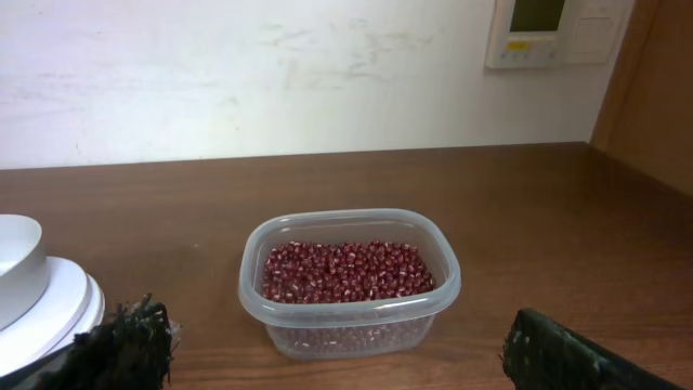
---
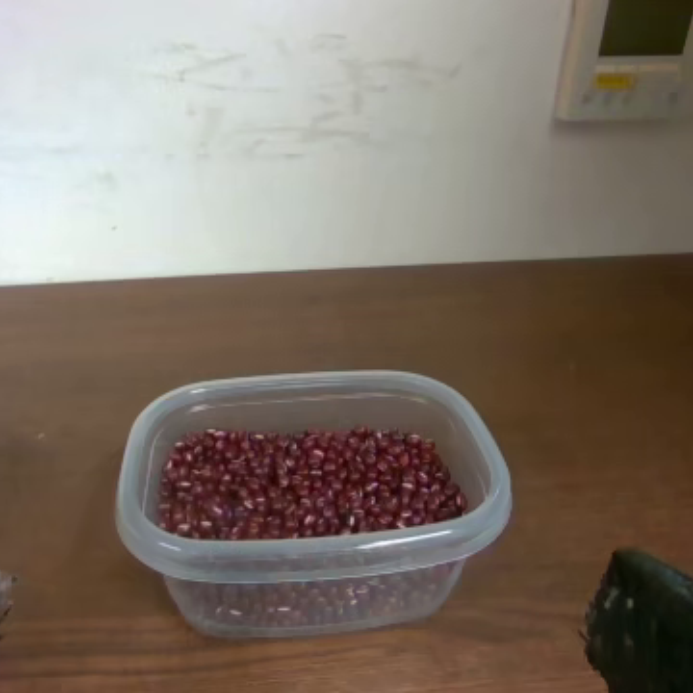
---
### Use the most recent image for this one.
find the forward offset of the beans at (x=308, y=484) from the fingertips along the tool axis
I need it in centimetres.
16.8

